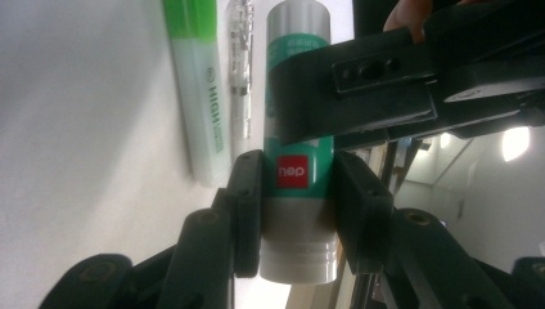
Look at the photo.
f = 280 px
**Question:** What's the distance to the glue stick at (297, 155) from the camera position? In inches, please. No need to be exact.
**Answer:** 3 in

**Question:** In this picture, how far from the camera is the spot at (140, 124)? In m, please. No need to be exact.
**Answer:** 0.12 m

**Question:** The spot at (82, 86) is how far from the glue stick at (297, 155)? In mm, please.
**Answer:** 79 mm

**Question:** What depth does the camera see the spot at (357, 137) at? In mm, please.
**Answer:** 103 mm

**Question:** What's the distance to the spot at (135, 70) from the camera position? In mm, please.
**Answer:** 114 mm

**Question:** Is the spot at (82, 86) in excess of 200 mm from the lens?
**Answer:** no

